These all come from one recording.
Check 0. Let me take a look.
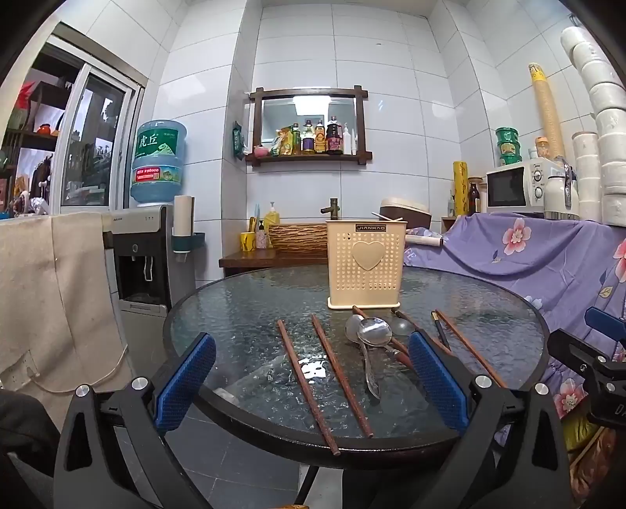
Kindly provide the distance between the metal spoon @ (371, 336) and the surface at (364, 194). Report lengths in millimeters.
approximately 1286 mm
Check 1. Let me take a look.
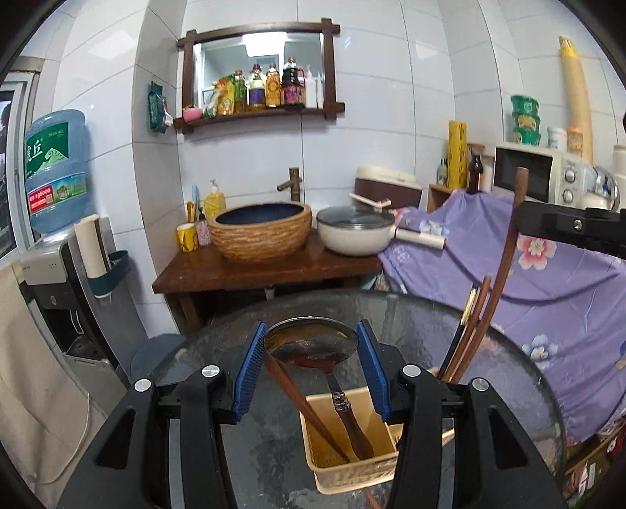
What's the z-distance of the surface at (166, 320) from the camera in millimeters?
approximately 820 mm
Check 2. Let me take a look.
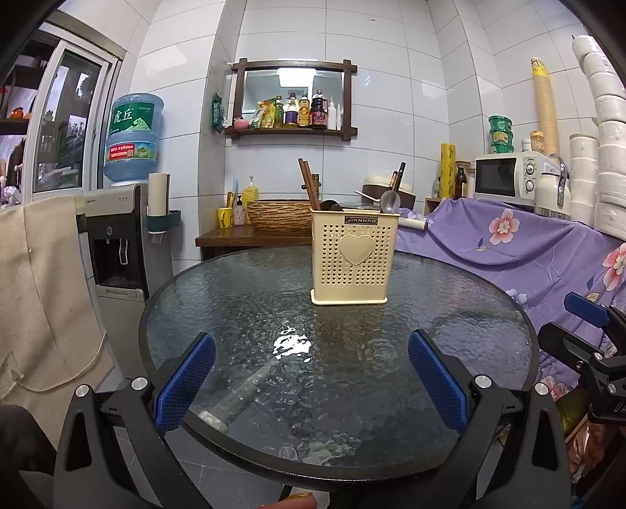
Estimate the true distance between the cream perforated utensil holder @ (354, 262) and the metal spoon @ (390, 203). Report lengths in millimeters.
approximately 127 mm
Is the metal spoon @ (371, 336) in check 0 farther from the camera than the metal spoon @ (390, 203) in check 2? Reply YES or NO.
NO
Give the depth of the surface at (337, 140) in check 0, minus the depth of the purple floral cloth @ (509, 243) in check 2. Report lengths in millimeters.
574 mm
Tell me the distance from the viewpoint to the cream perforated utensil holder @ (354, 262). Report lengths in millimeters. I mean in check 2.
approximately 381 mm
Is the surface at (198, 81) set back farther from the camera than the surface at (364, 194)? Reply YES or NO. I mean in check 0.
NO
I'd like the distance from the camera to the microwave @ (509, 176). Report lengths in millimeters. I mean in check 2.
approximately 774 mm
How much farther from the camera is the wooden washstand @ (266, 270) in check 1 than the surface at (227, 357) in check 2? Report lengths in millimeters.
493 mm
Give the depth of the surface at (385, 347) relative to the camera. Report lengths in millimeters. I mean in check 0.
approximately 275 mm
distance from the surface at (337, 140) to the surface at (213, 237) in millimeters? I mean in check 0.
approximately 876 mm
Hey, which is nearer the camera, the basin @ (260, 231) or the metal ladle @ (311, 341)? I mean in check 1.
the metal ladle
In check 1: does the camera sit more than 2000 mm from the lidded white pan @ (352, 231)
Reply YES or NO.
NO
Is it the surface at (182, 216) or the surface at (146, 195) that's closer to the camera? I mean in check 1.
the surface at (146, 195)
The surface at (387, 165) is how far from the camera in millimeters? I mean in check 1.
approximately 1104 mm
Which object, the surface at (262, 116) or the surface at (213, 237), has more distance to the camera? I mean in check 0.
the surface at (262, 116)
